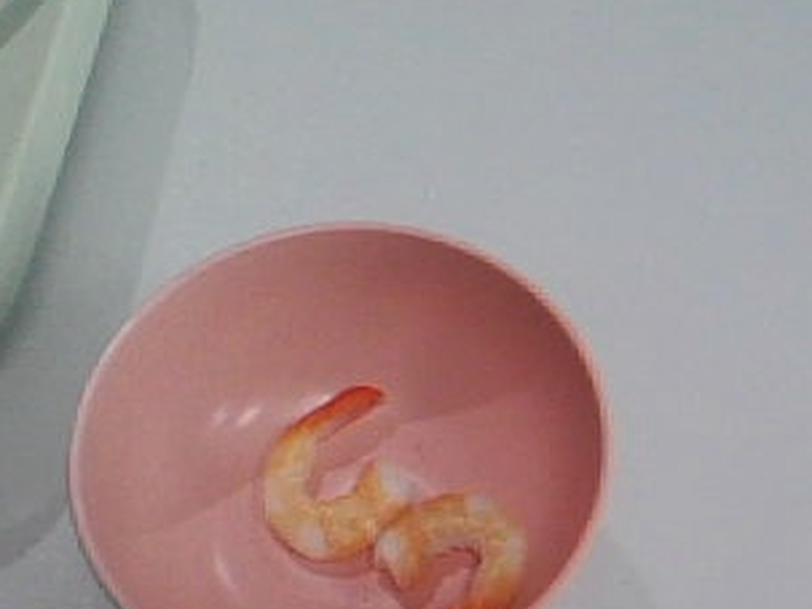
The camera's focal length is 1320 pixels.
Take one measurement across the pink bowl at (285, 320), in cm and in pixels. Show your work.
Physical size ≈ 13.3 cm
Edge pixels: (71, 460), (606, 460)
Apparent size = 606 − 71 = 535 px
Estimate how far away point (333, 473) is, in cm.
38.0
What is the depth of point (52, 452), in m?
0.396
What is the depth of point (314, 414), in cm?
38.4
